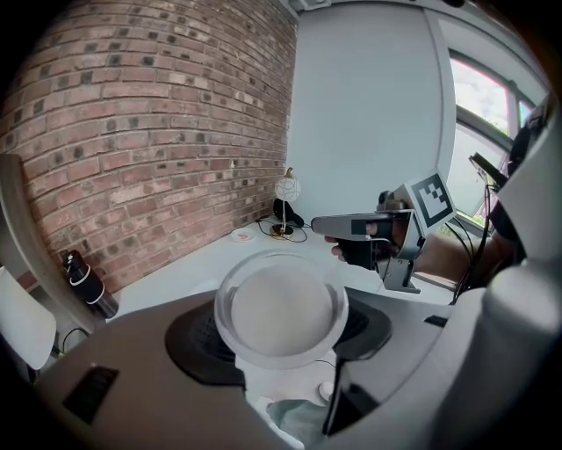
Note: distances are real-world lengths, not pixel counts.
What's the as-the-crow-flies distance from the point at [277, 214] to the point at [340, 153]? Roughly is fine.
about 0.62 metres

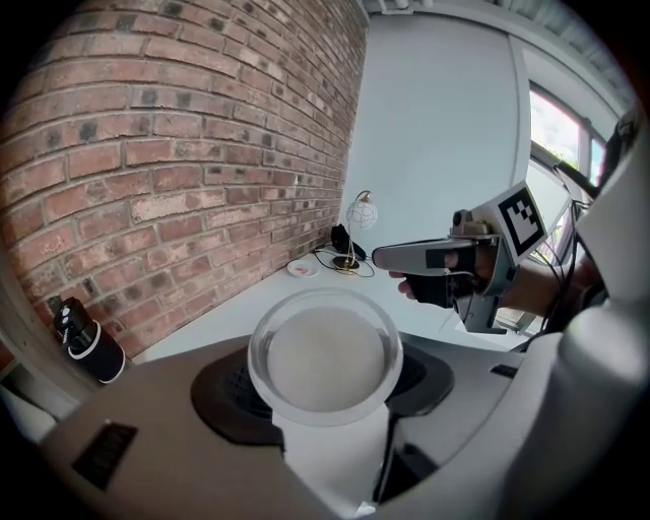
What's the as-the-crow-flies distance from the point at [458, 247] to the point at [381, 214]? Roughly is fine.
about 0.94 metres

